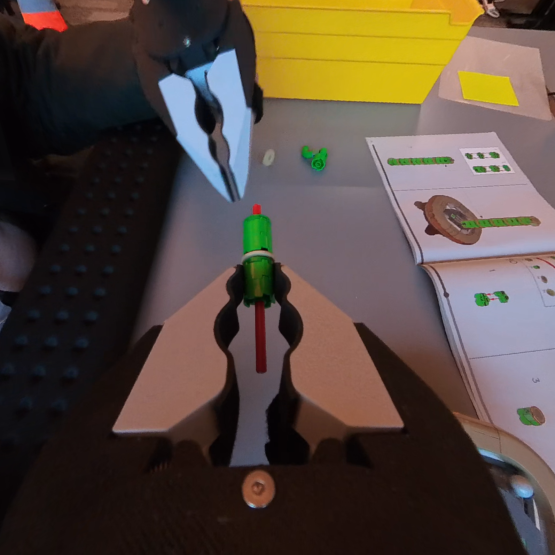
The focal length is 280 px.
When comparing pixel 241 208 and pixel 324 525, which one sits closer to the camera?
pixel 324 525

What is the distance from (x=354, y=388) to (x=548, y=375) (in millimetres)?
263

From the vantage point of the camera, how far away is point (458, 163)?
366 mm

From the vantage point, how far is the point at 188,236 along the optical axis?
0.283 meters

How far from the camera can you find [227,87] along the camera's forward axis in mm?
217

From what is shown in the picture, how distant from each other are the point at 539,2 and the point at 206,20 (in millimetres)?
3476

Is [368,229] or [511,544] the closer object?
[511,544]

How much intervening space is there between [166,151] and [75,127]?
0.118m

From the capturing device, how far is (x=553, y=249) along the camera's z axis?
302 millimetres

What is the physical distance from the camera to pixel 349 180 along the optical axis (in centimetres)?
34.0

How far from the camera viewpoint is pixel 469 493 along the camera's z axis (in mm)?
53

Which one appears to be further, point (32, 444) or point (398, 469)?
point (32, 444)

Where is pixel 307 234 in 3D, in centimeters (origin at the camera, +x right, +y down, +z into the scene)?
(3.0, -4.4, 29.5)

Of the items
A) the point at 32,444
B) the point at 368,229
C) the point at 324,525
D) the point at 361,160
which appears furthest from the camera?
the point at 361,160

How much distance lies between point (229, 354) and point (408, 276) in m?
0.241

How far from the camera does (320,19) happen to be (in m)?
0.333

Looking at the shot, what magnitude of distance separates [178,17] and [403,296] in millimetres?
285

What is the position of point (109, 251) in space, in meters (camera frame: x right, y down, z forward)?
(-0.149, -0.022, 0.243)

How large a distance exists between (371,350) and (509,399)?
22.1 cm

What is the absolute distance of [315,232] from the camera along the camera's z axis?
29.7 centimetres

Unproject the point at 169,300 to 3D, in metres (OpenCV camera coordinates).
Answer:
(-0.098, 0.022, 0.246)

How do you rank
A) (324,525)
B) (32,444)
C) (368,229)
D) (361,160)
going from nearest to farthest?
(324,525) < (32,444) < (368,229) < (361,160)

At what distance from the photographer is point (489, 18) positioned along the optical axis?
2.377 meters
